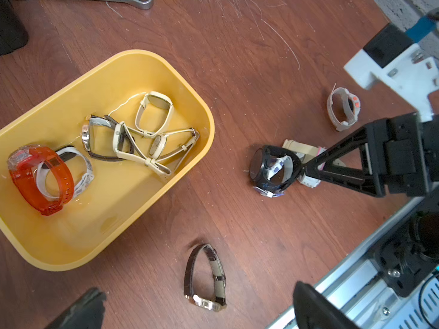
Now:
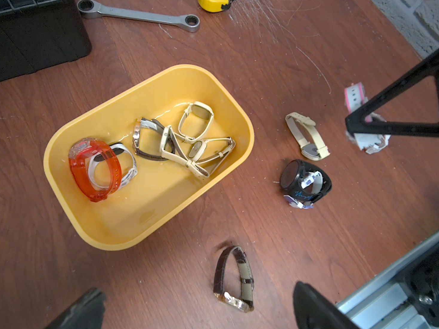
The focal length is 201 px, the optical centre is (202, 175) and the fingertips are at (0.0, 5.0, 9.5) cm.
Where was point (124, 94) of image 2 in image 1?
[63, 91]
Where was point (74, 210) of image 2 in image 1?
[17, 232]
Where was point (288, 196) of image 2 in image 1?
[257, 187]
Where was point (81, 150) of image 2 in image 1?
[21, 160]
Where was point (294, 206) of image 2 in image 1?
[264, 195]
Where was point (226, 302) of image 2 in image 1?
[197, 305]
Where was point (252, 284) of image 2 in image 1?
[224, 280]
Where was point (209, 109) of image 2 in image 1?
[167, 99]
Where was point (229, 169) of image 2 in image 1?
[190, 164]
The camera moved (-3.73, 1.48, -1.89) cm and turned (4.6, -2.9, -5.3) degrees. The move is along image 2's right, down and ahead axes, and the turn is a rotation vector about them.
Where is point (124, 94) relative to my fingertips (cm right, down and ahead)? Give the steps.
Same point in image 1: (63, 91)
Lens distortion: small
With the camera's turn undone = (63, 91) rotated by (-4.6, 2.9, 5.3) degrees = (89, 101)
Parallax in x = 89 - 124 = -35 px
Pixels from centre = 89 - 202 = -113 px
Depth = (focal length * move right - pixels from centre * move ahead) / parallax = (201 * (-3.73) - (-113) * (-1.89)) / (-35) = (-749.73 - 213.57) / (-35) = -963.3 / (-35) = 27.5 cm
Right of the camera ≈ -10.7 cm
Down from the camera ≈ -10.4 cm
From the fingertips = (right, down, depth) - fingertips = (-10.7, -10.4, 27.5) - (0.0, 5.0, 9.5) = (-10.7, -15.4, 18.0) cm
Is that point where the fingertips would close? no
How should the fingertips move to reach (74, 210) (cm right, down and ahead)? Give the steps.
Same point in image 1: (17, 232)
Lens distortion: small
With the camera's turn undone = (17, 232) rotated by (-4.6, 2.9, 5.3) degrees = (26, 230)
Parallax in x = 26 - 74 = -48 px
Pixels from centre = 26 - 202 = -176 px
Depth = (focal length * move right - pixels from centre * move ahead) / parallax = (201 * (-3.73) - (-176) * (-1.89)) / (-48) = (-749.73 - 332.64) / (-48) = -1082.37 / (-48) = 22.5 cm
Right of the camera ≈ -14.4 cm
Down from the camera ≈ 3.7 cm
From the fingertips = (right, down, depth) - fingertips = (-14.4, 3.7, 22.5) - (0.0, 5.0, 9.5) = (-14.4, -1.3, 13.0) cm
Is that point where the fingertips would close? no
